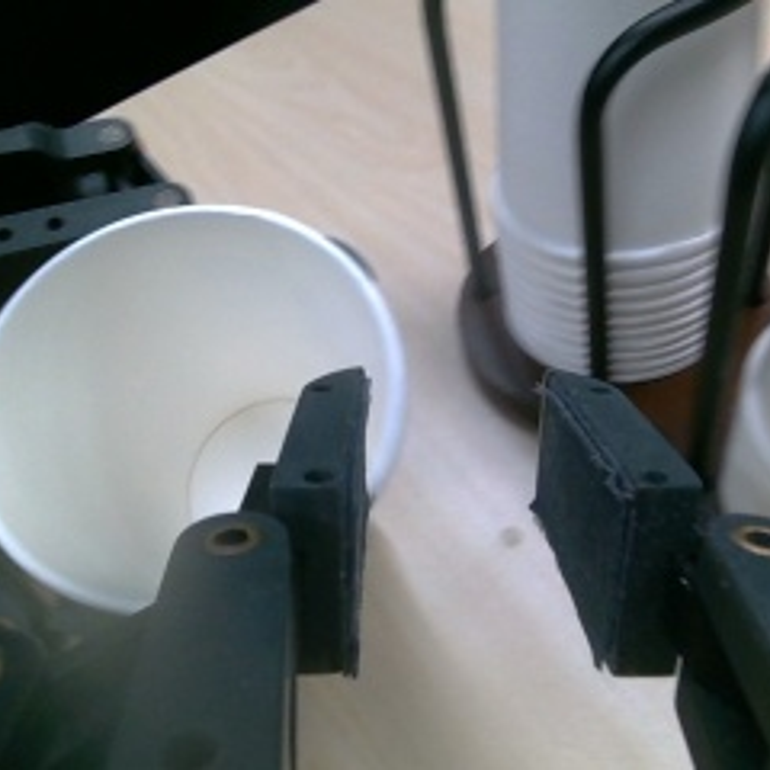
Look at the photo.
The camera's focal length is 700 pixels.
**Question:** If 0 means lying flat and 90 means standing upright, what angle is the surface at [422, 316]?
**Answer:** 0 deg

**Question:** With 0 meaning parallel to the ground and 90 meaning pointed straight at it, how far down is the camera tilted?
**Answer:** 49 deg

